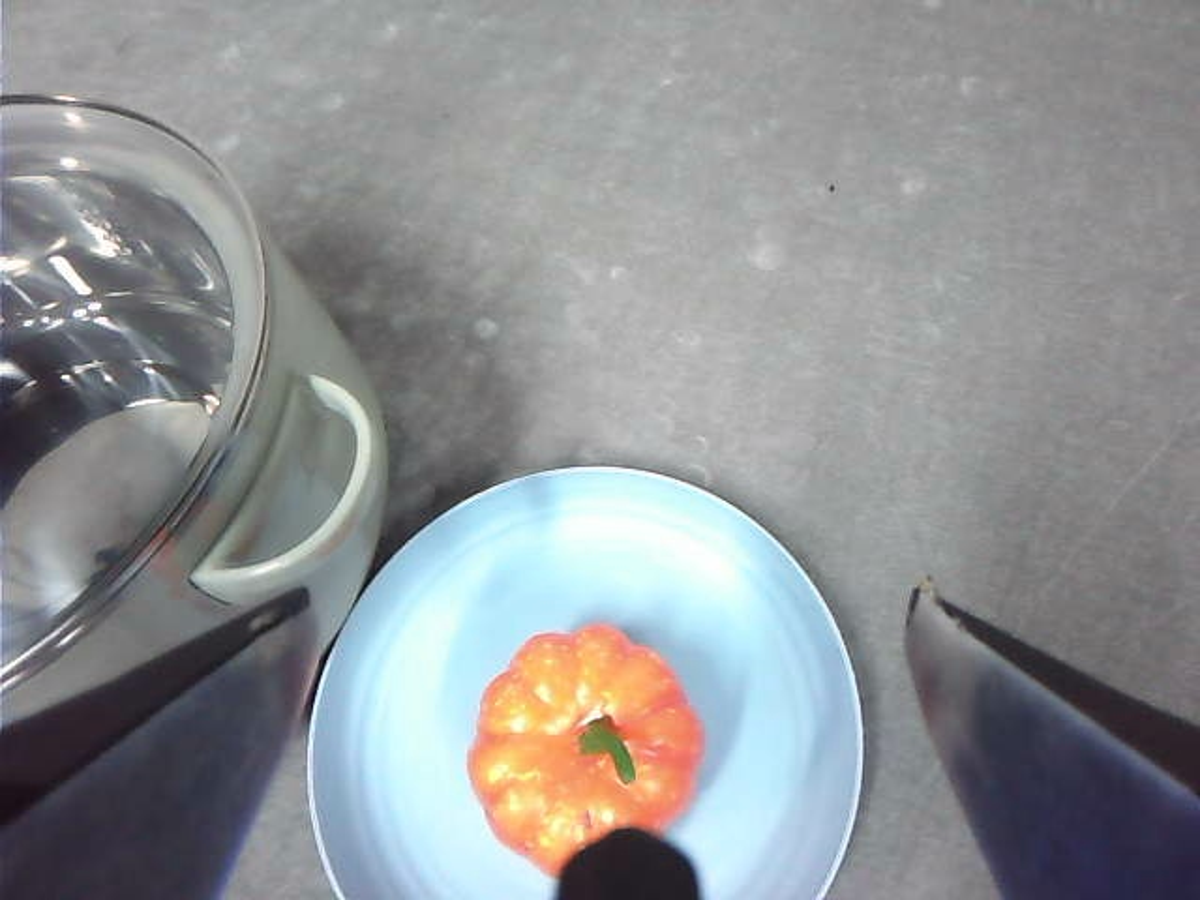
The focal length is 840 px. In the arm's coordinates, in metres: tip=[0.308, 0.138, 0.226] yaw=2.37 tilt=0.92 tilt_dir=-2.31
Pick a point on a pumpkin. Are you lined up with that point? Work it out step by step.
Pumpkin: at (584, 734)
Where the gripper would land if it went straight down: (632, 780)
Offset right in the picture ≈ -0.016 m
Offset up in the picture ≈ 0.015 m
Picture right, in the arm's axes = (cos(yaw), sin(yaw)) = (cos(2.37), sin(2.37)) = (-0.717, 0.697)
Picture up, in the arm's axes = (-sin(yaw), cos(yaw)) = (-0.697, -0.717)
Move = offset right × picture right + offset up × picture up = -0.016 × (-0.717, 0.697) + 0.015 × (-0.697, -0.717) = (0.001, -0.022) m
New position = tip + move = (0.308, 0.138) + (0.001, -0.022) = (0.309, 0.116) m
Distance to move = √(0.001² + (-0.022)²) = 0.022 m
Lined up (within 0.02 m)? 0.022 ≥ 0.02, so no
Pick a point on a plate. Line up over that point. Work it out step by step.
Plate: at (750, 600)
Where the gripper would land if it went straight down: (632, 780)
Offset right in the picture ≈ 0.047 m
Offset up in the picture ≈ 0.078 m
Picture right, in the arm's axes = (cos(yaw), sin(yaw)) = (cos(2.37), sin(2.37)) = (-0.717, 0.697)
Picture up, in the arm's axes = (-sin(yaw), cos(yaw)) = (-0.697, -0.717)
Move = offset right × picture right + offset up × picture up = 0.047 × (-0.717, 0.697) + 0.078 × (-0.697, -0.717) = (-0.088, -0.023) m
New position = tip + move = (0.308, 0.138) + (-0.088, -0.023) = (0.220, 0.115) m
Distance to move = √((-0.088)² + (-0.023)²) = 0.091 m
Lined up before the move (within 0.02 m)? 0.091 ≥ 0.02, so no
